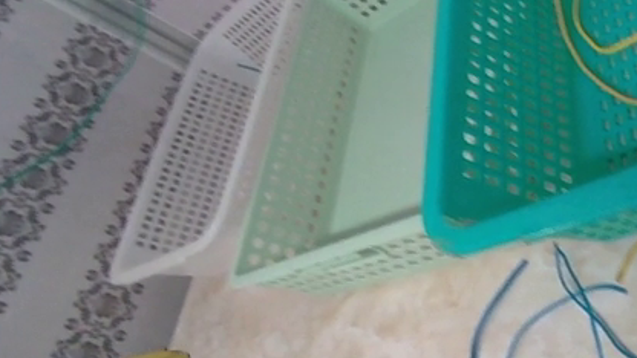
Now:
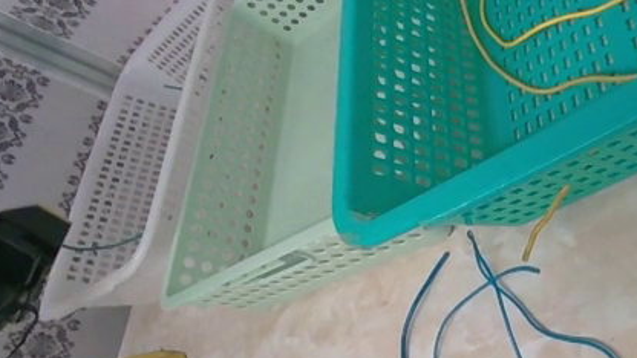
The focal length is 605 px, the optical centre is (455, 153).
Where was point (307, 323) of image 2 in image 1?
[371, 315]
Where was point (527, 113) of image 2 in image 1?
[621, 124]
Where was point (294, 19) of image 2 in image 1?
[373, 5]
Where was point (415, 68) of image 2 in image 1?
[506, 67]
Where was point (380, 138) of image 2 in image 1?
[469, 139]
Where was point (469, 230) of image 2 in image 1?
[554, 242]
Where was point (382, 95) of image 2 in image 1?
[472, 94]
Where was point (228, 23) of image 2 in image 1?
[308, 6]
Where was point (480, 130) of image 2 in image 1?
[569, 137]
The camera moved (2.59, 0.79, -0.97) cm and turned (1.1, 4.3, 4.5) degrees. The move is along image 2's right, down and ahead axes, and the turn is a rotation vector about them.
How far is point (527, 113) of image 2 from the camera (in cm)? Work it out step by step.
Same point in image 1: (621, 124)
Lens distortion: small
Without the rotation = (621, 124) rotated by (-1.1, -4.3, -4.5) degrees = (571, 125)
Parallax in x = 571 - 527 = 44 px
Pixels from centre = 571 - 455 = 116 px
Depth = (focal length · move right - pixels from centre · move ahead) / parallax = (605 · 2.59 - 116 · (-0.97)) / 44 = (1566.95 - (-112.52)) / 44 = 1679.47 / 44 = 38.2 cm
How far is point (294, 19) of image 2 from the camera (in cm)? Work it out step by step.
Same point in image 1: (373, 5)
Lens distortion: small
Without the rotation = (373, 5) rotated by (-1.1, -4.3, -4.5) degrees = (316, 24)
Parallax in x = 316 - 294 = 22 px
Pixels from centre = 316 - 455 = -139 px
Depth = (focal length · move right - pixels from centre · move ahead) / parallax = (605 · 2.59 - (-139) · (-0.97)) / 22 = (1566.95 - 134.83) / 22 = 1432.12 / 22 = 65.1 cm
